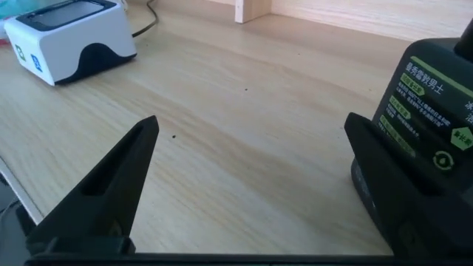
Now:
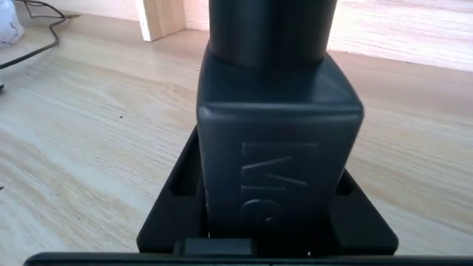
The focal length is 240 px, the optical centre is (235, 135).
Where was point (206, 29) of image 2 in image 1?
[294, 15]
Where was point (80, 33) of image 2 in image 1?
[172, 11]
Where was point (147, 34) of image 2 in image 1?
[240, 16]
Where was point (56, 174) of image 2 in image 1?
[213, 131]
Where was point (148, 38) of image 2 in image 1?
[241, 20]
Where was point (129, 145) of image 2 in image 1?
[265, 114]
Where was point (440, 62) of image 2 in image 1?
out of view
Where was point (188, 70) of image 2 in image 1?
[290, 53]
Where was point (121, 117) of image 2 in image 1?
[246, 89]
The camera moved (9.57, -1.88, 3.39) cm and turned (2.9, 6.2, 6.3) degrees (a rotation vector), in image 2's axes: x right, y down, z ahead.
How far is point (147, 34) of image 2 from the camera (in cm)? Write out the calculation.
Same point in image 1: (240, 16)
Lens distortion: small
Without the rotation = (240, 16) rotated by (-2.9, -6.2, -6.3) degrees = (202, 32)
Shift in x = 202 - 147 = 55 px
Pixels from centre = 202 - 235 = -33 px
Depth = (focal length * move right - pixels from centre * move ahead) / shift = (240 * 9.57 - (-33) * 3.39) / 55 = (2296.8 - (-111.87)) / 55 = 2408.67 / 55 = 43.8 cm
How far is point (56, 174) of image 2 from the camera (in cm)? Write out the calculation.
Same point in image 1: (213, 131)
Lens distortion: small
Without the rotation = (213, 131) rotated by (-2.9, -6.2, -6.3) degrees = (187, 147)
Shift in x = 187 - 56 = 131 px
Pixels from centre = 187 - 235 = -48 px
Depth = (focal length * move right - pixels from centre * move ahead) / shift = (240 * 9.57 - (-48) * 3.39) / 131 = (2296.8 - (-162.72)) / 131 = 2459.52 / 131 = 18.8 cm
